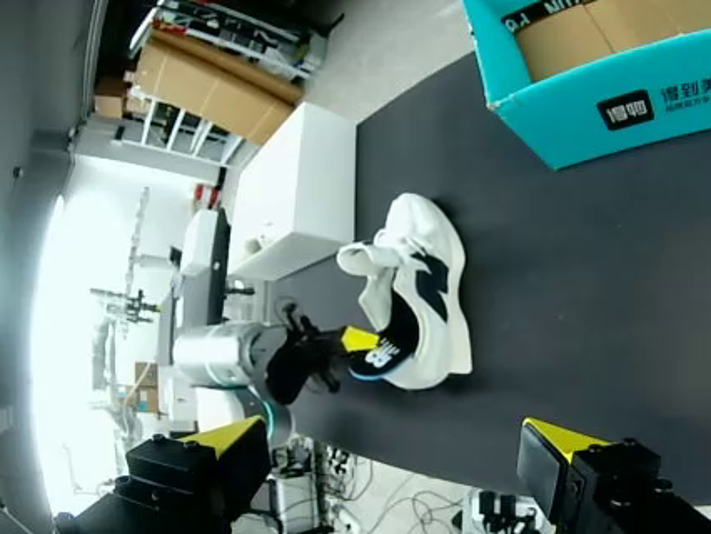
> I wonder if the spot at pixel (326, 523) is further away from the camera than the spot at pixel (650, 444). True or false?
true
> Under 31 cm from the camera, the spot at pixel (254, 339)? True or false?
false
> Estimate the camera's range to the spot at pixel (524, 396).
36.9 cm
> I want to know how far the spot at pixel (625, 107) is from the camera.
24.4 cm
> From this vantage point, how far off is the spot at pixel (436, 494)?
126.3 cm
